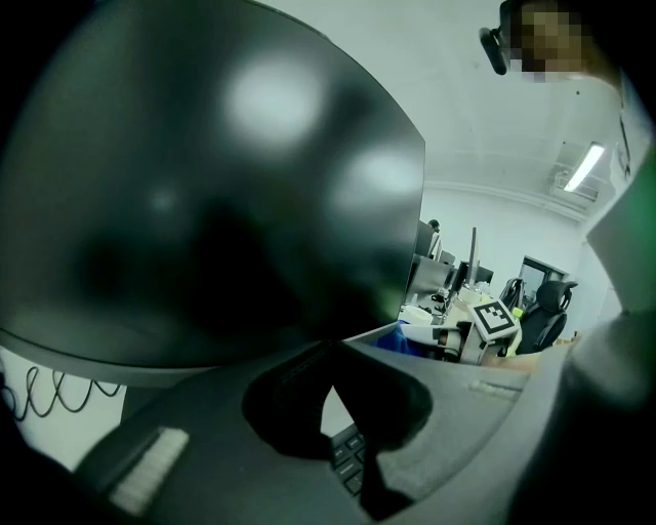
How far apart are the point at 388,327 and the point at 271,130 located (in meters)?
0.271

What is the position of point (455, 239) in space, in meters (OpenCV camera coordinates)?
(2.703, -0.503, 2.762)

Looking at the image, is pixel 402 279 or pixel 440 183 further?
pixel 440 183

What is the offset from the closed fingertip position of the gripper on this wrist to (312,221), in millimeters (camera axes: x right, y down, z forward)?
(-21, -86, 9)

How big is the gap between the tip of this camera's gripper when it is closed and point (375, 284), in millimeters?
89

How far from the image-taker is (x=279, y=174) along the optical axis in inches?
3.80

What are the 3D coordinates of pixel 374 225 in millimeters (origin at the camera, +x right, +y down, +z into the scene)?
(48, -40, 158)

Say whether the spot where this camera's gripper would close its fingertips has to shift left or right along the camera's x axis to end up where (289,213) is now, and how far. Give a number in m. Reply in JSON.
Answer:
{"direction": "left", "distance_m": 0.037}

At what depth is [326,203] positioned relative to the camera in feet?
0.397

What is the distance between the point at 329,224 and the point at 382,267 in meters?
0.092

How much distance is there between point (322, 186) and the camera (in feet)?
0.380

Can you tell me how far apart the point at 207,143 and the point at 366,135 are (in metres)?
0.136

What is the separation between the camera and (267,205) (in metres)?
0.097

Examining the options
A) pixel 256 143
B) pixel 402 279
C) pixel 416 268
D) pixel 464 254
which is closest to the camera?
pixel 256 143

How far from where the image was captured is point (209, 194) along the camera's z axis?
0.076 metres

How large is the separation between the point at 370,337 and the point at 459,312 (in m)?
0.458

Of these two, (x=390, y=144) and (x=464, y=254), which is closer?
(x=390, y=144)

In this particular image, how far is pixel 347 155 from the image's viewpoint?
0.394 feet

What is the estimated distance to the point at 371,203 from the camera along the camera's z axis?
14.9 cm

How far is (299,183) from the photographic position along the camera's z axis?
10.6 centimetres

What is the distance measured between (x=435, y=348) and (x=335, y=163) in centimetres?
25.9

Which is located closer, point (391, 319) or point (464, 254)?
point (391, 319)

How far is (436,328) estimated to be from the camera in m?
0.192

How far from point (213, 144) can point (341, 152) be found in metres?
0.097

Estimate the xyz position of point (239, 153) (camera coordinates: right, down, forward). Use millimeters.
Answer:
(-57, -70, 78)

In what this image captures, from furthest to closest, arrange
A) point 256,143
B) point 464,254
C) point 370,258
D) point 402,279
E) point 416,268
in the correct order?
point 464,254, point 416,268, point 402,279, point 370,258, point 256,143

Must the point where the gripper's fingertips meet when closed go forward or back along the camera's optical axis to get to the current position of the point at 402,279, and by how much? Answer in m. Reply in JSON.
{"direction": "forward", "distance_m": 0.106}
